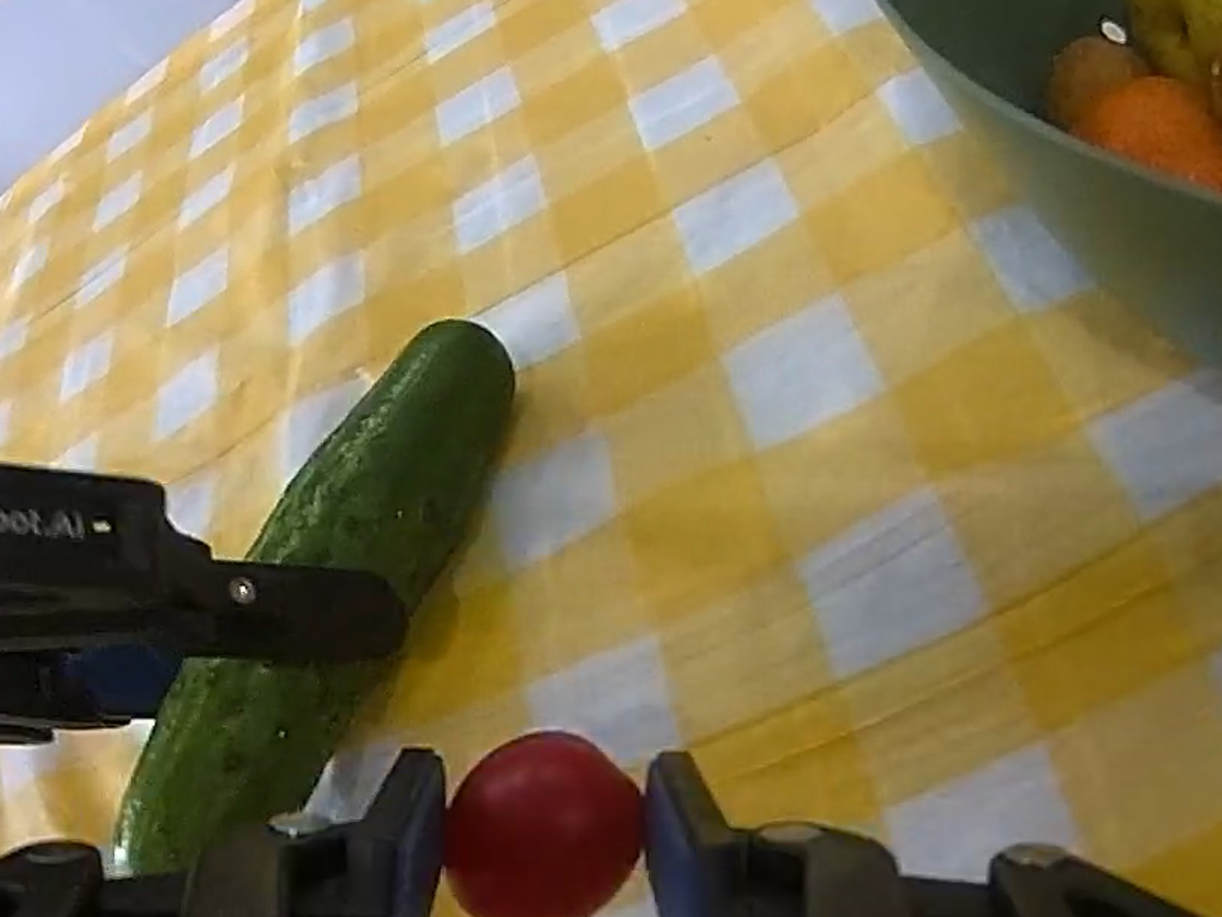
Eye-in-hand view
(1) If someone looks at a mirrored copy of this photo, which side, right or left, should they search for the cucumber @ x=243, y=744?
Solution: right
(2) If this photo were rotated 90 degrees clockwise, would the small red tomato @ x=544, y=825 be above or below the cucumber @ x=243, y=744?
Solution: below
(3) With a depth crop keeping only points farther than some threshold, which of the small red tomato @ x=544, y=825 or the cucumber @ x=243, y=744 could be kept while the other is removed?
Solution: the cucumber
